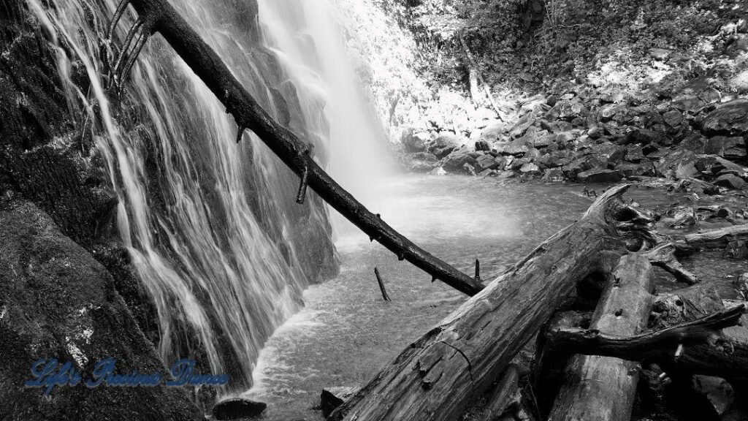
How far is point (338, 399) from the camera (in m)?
3.977
